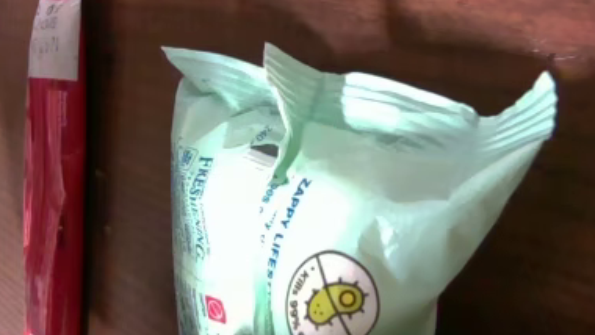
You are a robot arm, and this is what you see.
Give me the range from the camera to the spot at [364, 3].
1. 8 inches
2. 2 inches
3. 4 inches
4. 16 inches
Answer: 3.
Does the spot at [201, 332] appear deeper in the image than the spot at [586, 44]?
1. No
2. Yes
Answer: 2.
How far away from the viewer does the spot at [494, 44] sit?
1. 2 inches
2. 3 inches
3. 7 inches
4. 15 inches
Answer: 2.
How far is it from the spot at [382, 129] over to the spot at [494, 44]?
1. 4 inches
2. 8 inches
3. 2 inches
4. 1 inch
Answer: 4.
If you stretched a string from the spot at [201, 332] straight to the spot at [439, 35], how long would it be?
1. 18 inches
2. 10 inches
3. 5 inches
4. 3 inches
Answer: 4.
